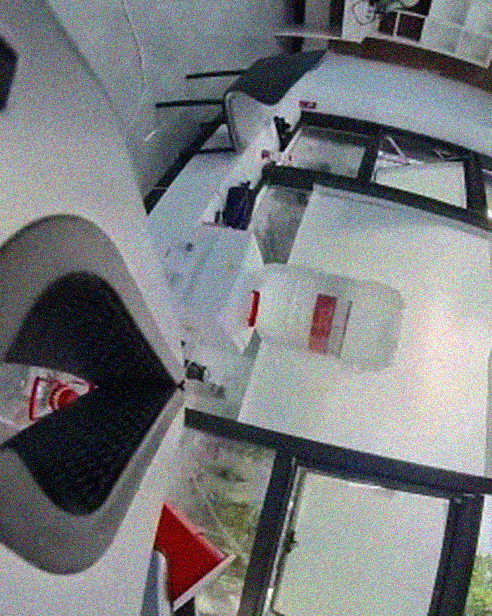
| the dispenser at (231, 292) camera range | 83 cm |
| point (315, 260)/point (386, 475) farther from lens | point (315, 260) |
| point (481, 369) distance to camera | 119 cm |
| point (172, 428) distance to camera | 10 cm |
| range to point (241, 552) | 103 cm |
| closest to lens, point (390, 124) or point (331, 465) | point (331, 465) |
